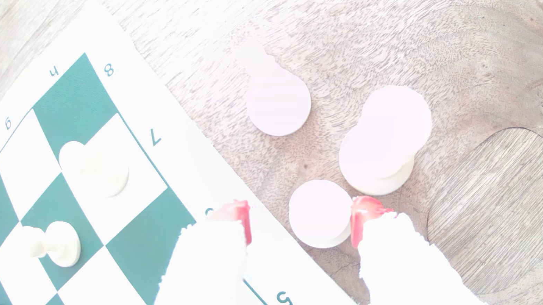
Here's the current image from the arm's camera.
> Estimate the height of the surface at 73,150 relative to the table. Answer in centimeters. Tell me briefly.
Its height is 2.8 cm.
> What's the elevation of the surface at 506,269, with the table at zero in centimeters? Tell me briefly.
It's 0.0 cm up.
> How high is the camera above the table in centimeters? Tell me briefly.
The camera is at 14.3 cm.
